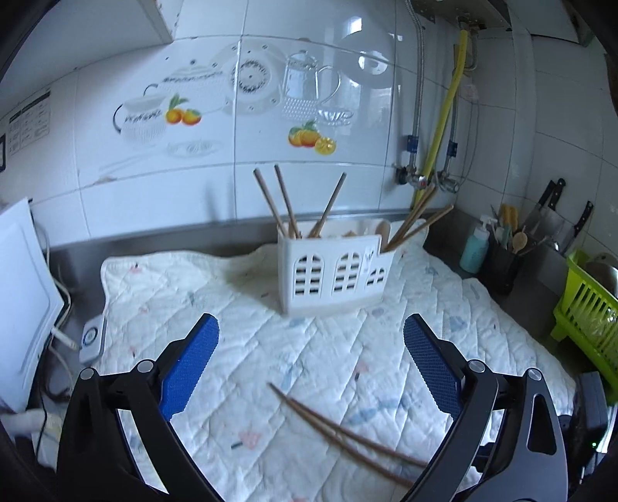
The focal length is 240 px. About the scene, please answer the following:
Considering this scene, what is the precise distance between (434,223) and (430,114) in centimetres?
30.8

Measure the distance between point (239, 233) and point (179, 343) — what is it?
1.207 feet

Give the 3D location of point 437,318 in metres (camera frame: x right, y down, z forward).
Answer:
(0.232, 0.128, 0.382)

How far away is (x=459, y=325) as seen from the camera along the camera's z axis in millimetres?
360

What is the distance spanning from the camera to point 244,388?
0.829 feet

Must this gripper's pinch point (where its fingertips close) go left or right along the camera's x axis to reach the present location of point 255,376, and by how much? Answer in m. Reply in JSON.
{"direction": "left", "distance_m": 0.073}

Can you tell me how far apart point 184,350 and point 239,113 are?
0.394m

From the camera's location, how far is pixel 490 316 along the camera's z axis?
37.8 cm

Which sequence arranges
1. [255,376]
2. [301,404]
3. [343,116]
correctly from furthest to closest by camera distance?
[343,116], [255,376], [301,404]

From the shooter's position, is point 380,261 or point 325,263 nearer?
point 325,263

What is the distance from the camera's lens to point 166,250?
388 mm

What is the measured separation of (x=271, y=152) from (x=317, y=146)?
0.092m

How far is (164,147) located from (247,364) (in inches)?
14.67

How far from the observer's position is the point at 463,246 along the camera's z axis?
24.76 inches

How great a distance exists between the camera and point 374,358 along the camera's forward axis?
12.19 inches

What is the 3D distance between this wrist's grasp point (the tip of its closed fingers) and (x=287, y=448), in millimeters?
190

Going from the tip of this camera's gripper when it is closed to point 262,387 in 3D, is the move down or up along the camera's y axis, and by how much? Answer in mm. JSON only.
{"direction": "down", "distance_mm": 138}

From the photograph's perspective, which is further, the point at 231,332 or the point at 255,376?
the point at 231,332

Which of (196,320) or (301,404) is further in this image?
(196,320)

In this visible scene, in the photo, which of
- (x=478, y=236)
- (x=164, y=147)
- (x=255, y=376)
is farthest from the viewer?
(x=478, y=236)

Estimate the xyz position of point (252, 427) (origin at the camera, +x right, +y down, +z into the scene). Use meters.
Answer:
(-0.066, 0.200, 0.206)

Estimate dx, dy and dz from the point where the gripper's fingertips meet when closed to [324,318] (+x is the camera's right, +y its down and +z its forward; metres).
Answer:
(0.022, 0.079, 0.249)

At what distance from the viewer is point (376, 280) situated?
0.396m

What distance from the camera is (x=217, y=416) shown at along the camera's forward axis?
0.210m

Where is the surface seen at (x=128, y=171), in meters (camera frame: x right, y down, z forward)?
(-0.327, -0.139, 0.315)

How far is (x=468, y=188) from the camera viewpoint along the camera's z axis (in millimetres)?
605

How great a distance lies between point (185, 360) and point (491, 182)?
75.7 centimetres
